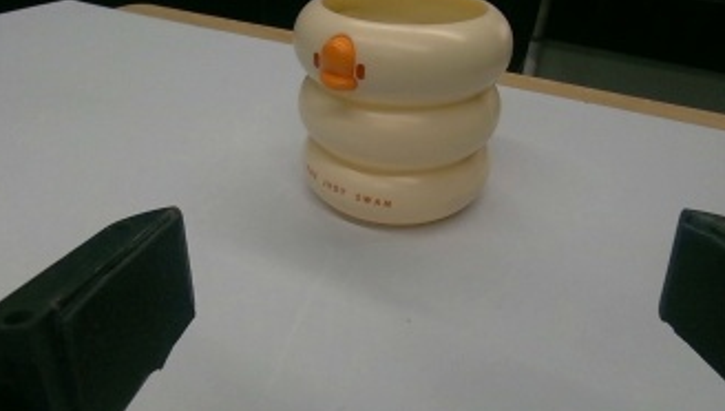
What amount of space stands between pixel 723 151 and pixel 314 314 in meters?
0.314

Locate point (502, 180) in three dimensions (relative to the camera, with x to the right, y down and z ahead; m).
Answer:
(0.084, -0.015, 0.285)

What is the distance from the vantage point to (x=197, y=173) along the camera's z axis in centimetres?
28.5

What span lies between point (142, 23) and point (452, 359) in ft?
1.666

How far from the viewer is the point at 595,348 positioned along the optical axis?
185 millimetres

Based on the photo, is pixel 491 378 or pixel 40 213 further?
pixel 40 213

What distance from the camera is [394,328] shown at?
19.3 centimetres

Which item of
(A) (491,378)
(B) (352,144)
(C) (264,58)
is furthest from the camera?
(C) (264,58)

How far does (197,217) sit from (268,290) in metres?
0.068

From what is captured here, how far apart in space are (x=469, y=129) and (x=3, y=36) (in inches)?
19.38

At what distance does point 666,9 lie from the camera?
1.353m

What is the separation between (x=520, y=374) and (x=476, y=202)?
0.111 metres

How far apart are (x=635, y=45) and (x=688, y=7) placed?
162mm

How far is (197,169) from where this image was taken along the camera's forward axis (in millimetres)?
290

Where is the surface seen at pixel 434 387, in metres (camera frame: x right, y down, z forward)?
(0.026, 0.066, 0.171)

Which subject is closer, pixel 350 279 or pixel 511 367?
pixel 511 367

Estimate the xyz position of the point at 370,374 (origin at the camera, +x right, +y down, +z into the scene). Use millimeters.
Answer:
(3, 62, 176)

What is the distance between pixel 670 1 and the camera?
1.340 metres

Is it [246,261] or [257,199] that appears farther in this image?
[257,199]

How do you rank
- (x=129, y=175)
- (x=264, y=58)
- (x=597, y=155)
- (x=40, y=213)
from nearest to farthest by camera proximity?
1. (x=40, y=213)
2. (x=129, y=175)
3. (x=597, y=155)
4. (x=264, y=58)

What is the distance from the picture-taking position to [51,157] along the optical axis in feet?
0.978

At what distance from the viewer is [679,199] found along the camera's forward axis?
0.272m

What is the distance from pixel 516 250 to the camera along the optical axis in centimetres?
23.2
